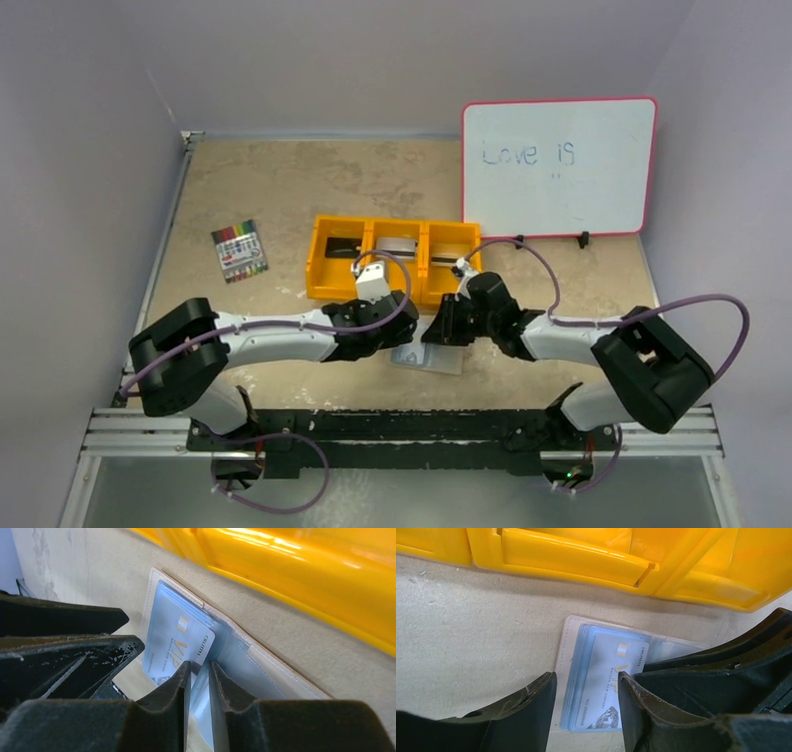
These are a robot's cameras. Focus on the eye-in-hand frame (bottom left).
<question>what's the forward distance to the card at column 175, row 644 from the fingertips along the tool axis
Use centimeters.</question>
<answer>1.9</answer>
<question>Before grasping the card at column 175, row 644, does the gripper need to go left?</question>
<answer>yes</answer>
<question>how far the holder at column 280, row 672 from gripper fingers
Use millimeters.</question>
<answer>57</answer>
